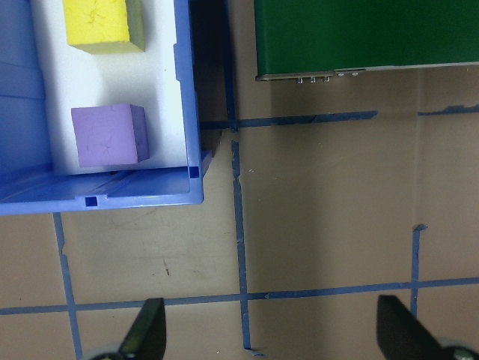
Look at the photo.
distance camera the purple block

34.8 cm.

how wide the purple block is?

7.2 cm.

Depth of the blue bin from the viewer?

36.5 cm.

